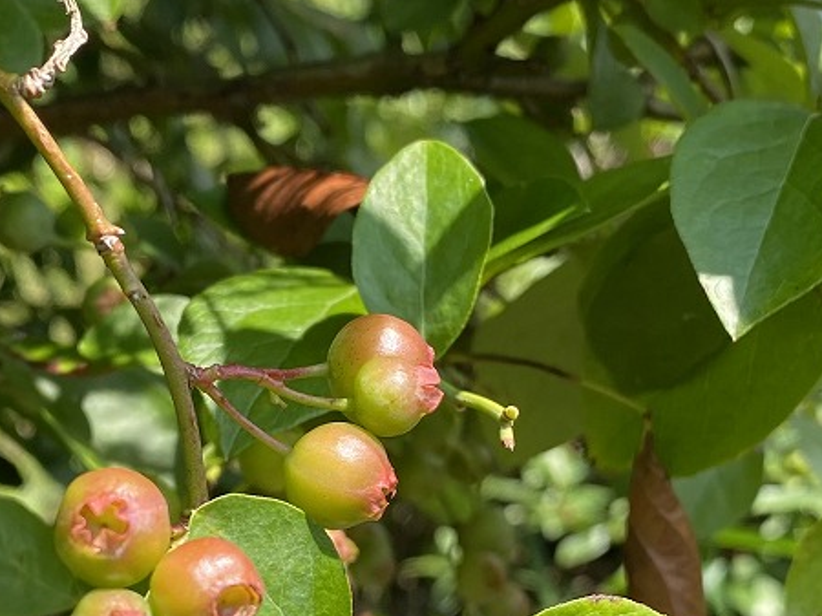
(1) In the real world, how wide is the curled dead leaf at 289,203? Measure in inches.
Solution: 0.5 inches or so.
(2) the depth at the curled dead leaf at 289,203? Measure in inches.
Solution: 11.4 inches or so.
